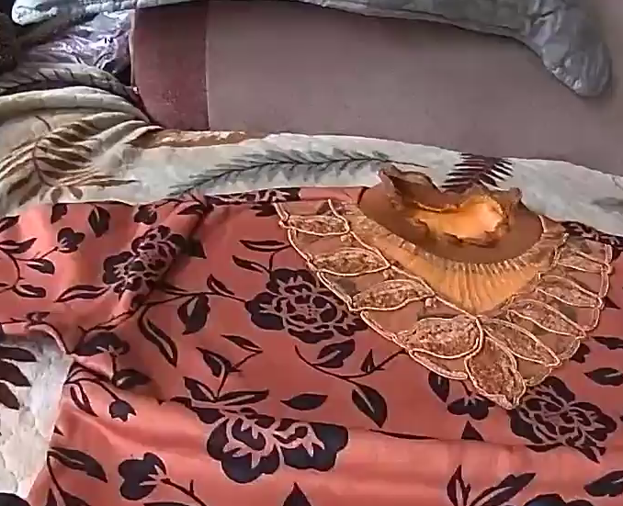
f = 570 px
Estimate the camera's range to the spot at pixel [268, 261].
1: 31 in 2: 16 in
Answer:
2
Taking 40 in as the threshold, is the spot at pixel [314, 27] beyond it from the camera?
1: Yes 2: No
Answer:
2
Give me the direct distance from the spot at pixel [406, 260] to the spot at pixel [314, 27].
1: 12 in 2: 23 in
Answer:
1
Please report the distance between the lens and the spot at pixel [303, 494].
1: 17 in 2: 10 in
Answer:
2
